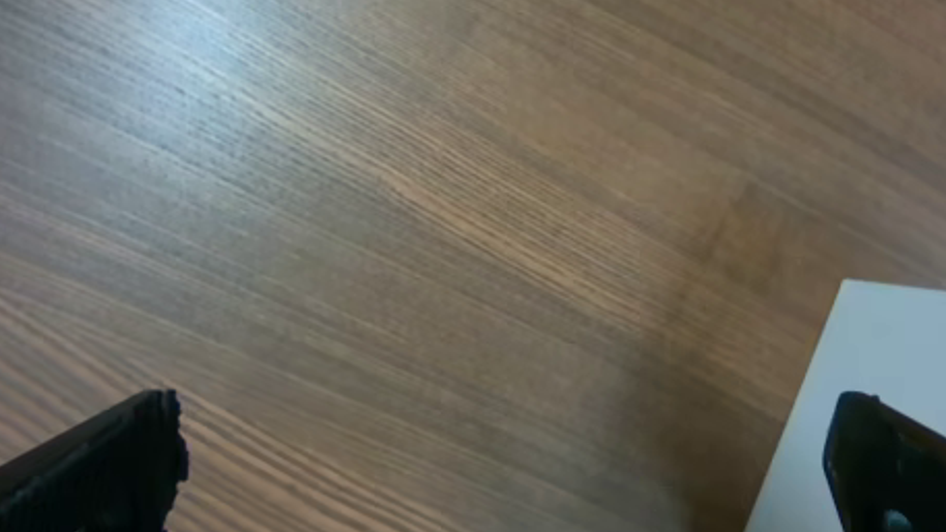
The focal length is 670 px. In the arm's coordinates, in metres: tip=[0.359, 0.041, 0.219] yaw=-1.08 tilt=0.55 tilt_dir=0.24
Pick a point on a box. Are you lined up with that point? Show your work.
Box: at (928, 348)
Spot straight below the gripper: (434, 294)
Gap right in the image: about 0.204 m
Gap up in the image: about -0.019 m
Image right, in the arm's axes = (cos(yaw), sin(yaw)) = (cos(-1.08), sin(-1.08)) = (0.471, -0.882)
Image up, in the arm's axes = (-sin(yaw), cos(yaw)) = (0.882, 0.471)
Move = gap right * image right + gap up * image up = 0.204 * (0.471, -0.882) + (-0.019) * (0.882, 0.471) = (0.079, -0.189) m
New position = tip + move = (0.359, 0.041) + (0.079, -0.189) = (0.438, -0.148) m
Length of the move = sqrt(0.079^2 + (-0.189)^2) = 0.205 m
Lined up (within 0.02 m)? 0.205 >= 0.02, so no
